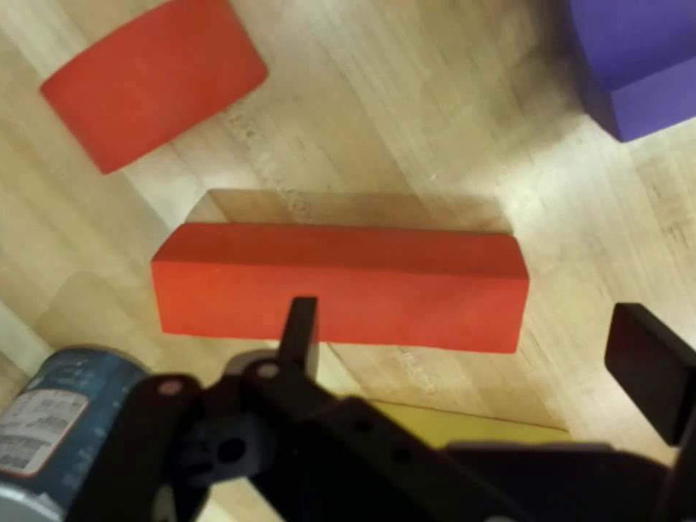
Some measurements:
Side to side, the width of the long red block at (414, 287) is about 0.049 meters.
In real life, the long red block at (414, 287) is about 0.145 meters long.
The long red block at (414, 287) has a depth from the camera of 0.202 meters.
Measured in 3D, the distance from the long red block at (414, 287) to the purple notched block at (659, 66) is 0.107 meters.
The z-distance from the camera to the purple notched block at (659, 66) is 0.162 meters.
